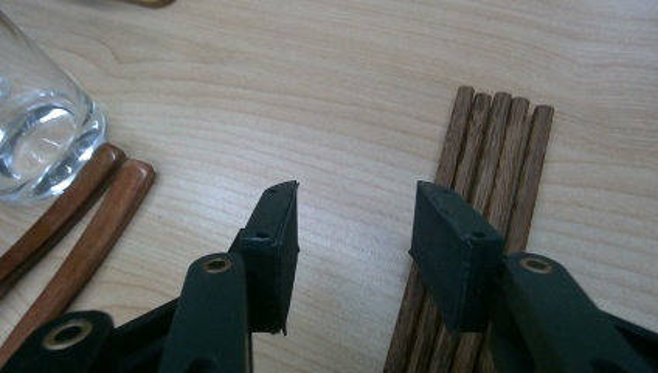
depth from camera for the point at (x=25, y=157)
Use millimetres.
170 mm
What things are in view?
Glass, chopsticks, two reddish-brown wooden handles, black gripper, table
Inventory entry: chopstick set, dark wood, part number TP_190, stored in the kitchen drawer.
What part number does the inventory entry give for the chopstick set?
The part number is TP_190.
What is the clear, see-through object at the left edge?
A drinking glass
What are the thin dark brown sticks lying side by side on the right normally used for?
Picking up and eating food
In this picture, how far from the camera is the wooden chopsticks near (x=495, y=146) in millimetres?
135 mm
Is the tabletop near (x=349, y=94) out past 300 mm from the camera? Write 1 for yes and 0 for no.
0
